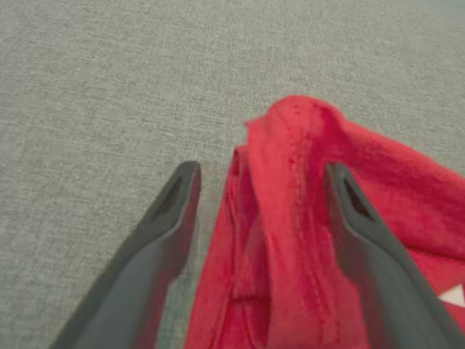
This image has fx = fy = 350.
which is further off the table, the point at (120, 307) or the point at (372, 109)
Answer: the point at (120, 307)
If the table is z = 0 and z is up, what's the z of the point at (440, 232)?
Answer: 20 mm
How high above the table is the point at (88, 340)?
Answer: 46 mm
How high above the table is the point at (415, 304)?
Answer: 52 mm
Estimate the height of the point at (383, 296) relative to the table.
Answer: 48 mm
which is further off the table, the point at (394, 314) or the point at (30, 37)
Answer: the point at (394, 314)
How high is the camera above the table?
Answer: 114 mm
